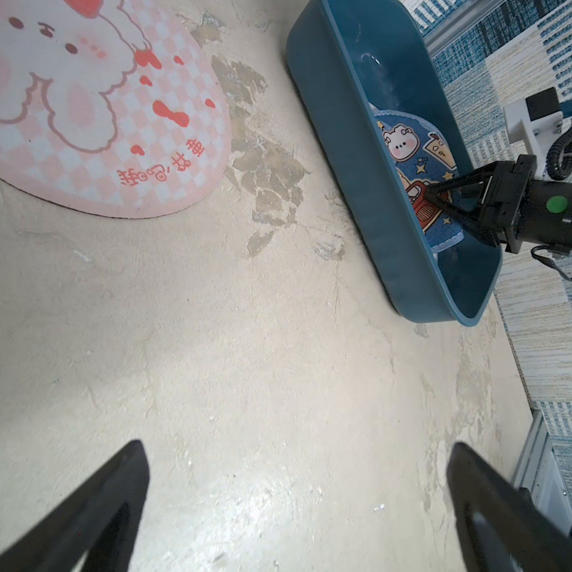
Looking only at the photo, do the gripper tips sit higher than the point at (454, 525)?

yes

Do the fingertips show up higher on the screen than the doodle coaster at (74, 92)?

no

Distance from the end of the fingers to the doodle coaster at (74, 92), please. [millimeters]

215

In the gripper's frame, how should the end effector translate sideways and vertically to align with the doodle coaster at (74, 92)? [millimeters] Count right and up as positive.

(-130, 94)

